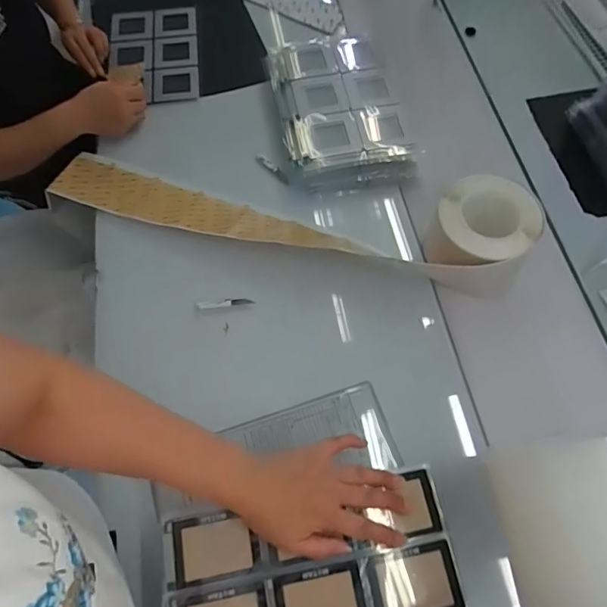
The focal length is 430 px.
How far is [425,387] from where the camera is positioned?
0.623 meters

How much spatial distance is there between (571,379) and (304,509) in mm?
539

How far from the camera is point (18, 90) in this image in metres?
0.680

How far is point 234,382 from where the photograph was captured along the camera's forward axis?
60.5cm

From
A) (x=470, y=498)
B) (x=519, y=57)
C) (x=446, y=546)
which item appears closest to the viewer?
(x=446, y=546)

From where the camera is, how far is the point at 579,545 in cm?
34.8

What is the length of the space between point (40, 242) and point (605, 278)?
1104mm

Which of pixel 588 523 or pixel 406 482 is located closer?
pixel 588 523

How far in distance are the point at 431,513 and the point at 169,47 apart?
0.930 m

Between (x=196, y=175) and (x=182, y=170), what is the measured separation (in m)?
0.033

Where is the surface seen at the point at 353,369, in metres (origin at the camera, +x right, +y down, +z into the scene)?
(0.073, 0.096, 0.621)

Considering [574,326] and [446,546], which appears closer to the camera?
[446,546]

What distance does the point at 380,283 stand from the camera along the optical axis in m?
0.598

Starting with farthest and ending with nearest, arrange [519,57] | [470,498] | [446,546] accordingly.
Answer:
[519,57] > [470,498] > [446,546]

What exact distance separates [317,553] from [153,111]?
0.812m

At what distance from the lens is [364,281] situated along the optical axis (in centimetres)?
59.6

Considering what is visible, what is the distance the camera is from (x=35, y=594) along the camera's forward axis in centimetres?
18.9

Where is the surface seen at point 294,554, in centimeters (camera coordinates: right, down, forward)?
(-0.9, 24.8, 42.4)

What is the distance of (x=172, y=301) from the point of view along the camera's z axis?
640 millimetres

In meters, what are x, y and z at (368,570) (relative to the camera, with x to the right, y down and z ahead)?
(0.064, 0.265, 0.427)

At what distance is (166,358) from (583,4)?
44.57 inches

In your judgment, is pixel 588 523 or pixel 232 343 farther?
pixel 232 343

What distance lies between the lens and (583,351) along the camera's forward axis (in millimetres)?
706
